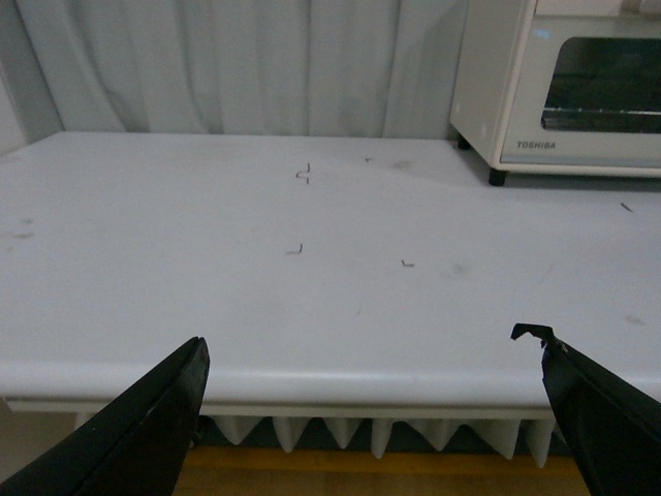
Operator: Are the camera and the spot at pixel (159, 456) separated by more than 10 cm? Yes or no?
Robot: No
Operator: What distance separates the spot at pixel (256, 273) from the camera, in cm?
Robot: 36.2 cm from the camera.
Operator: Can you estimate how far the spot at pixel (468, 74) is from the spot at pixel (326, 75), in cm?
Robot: About 20.8 cm apart.
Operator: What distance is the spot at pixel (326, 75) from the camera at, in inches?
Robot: 24.8 in or so.
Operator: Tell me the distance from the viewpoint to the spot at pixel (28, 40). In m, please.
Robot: Roughly 0.606 m from the viewpoint.
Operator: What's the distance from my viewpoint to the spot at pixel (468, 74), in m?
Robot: 0.563 m from the camera.
